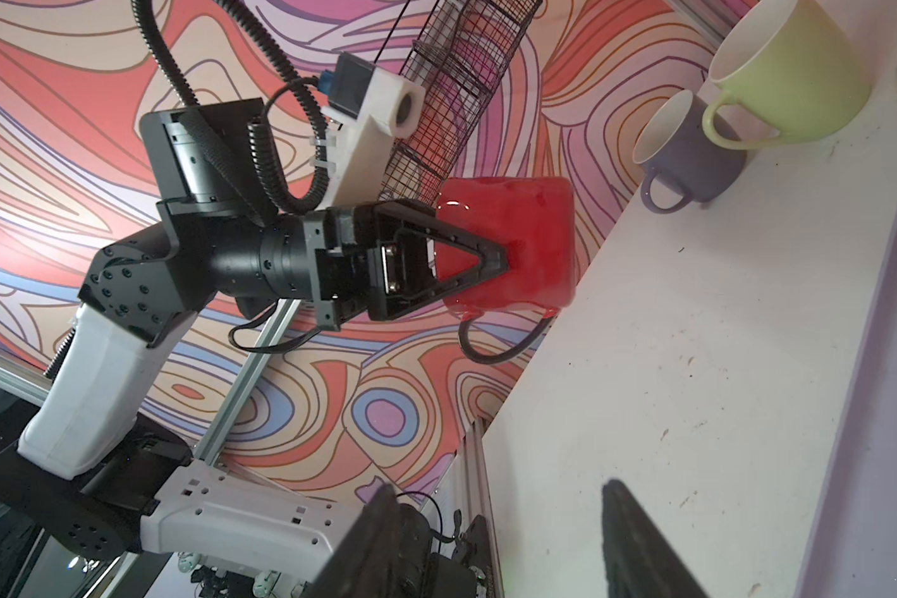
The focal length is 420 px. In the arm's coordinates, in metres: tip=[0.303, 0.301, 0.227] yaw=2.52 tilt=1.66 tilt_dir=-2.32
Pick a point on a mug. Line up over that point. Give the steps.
Mug: pixel (788, 71)
Spot straight below the gripper: below the image
Gap right in the image ≈ 0.228 m
Gap up in the image ≈ 0.280 m
Image right, in the arm's axes = (cos(yaw), sin(yaw)) = (cos(2.52), sin(2.52)) = (-0.813, 0.582)
Image up, in the arm's axes = (-sin(yaw), cos(yaw)) = (-0.582, -0.813)
Move = gap right · image right + gap up · image up = 0.228 · (-0.813, 0.582) + 0.280 · (-0.582, -0.813) = (-0.348, -0.095) m
Goal = tip + move = (0.303, 0.301) + (-0.348, -0.095) = (-0.045, 0.206) m
Length of the move = √((-0.348)² + (-0.095)²) = 0.361 m
Lined up before moving (within 0.02 m)? 0.361 ≥ 0.02, so no
